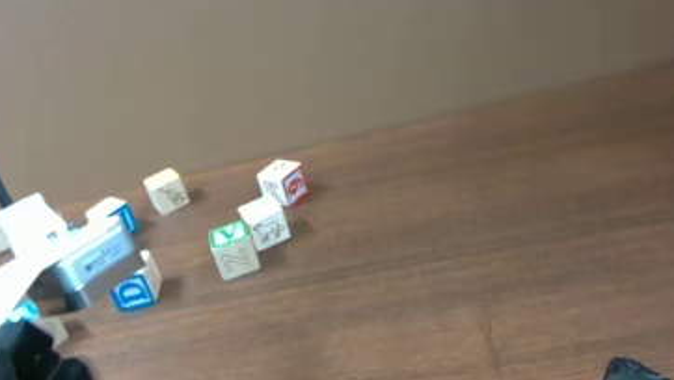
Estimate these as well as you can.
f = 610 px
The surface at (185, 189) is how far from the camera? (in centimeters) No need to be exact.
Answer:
58 cm
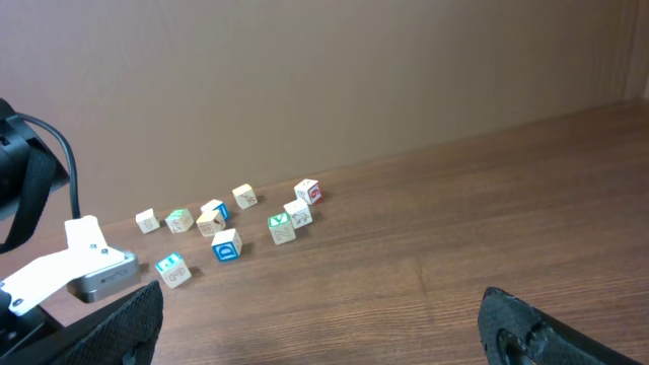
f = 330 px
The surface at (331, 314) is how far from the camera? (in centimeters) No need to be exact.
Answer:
32 cm
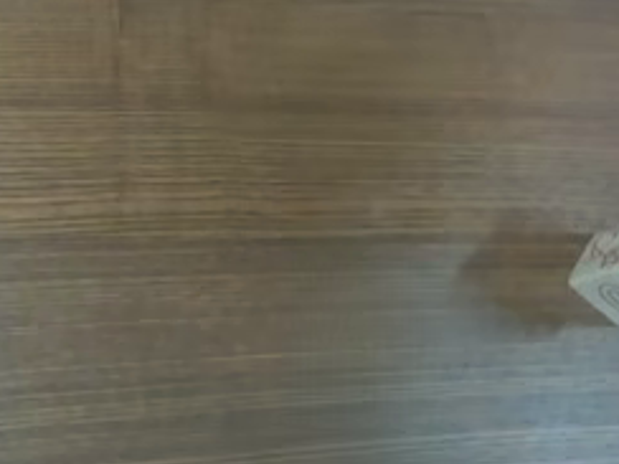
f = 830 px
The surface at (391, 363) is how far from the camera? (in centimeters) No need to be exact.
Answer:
33 cm
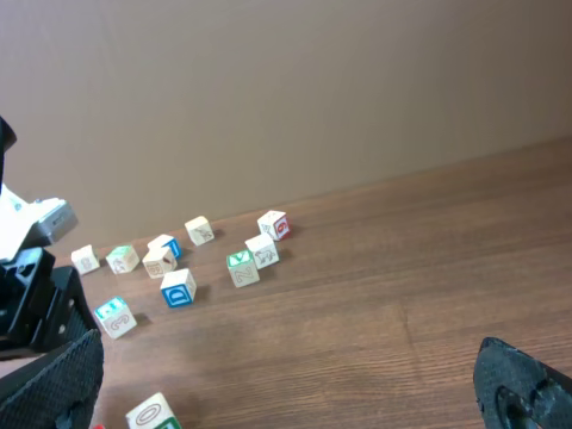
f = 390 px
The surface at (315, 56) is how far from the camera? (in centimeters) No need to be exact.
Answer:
54 cm
